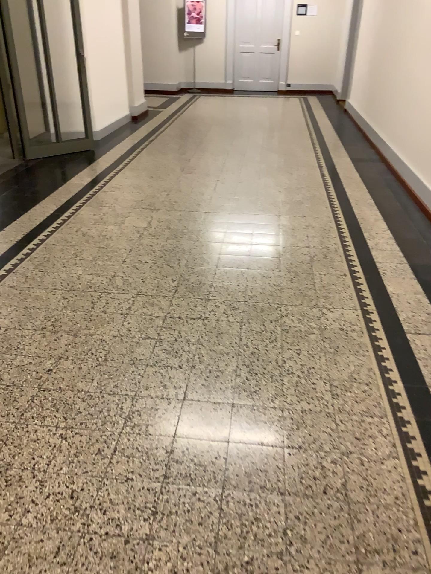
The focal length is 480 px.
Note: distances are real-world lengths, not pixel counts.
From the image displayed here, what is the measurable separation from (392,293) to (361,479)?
1330 millimetres

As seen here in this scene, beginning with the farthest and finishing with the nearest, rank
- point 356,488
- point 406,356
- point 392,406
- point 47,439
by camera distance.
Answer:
point 406,356 > point 392,406 > point 47,439 > point 356,488

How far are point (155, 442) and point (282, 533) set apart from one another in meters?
0.55

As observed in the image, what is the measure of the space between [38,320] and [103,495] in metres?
1.17

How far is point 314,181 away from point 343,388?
2.98 meters

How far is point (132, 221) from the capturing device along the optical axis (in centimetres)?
365

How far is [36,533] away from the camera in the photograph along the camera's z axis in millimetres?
1422

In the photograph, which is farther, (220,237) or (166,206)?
(166,206)

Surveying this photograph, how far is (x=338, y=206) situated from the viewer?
4.00 metres

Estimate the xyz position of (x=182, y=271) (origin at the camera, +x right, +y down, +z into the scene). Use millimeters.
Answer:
(-201, -58, 2934)

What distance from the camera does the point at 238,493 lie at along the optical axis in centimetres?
155

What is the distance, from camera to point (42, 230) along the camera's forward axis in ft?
11.5

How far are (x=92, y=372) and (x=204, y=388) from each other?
0.50 meters

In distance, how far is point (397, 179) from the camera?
4.59 meters

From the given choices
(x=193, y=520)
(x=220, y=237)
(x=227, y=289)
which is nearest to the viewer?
(x=193, y=520)

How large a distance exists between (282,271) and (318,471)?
1491 millimetres

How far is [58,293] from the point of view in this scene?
2695 mm

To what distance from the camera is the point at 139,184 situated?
450 cm

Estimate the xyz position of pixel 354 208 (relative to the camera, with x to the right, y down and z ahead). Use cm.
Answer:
(115, -59, 394)

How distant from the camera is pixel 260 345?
2.28 meters

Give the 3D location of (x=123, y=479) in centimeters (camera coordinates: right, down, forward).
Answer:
(-30, 66, 159)

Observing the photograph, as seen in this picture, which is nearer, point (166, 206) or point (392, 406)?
point (392, 406)

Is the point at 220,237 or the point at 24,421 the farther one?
the point at 220,237
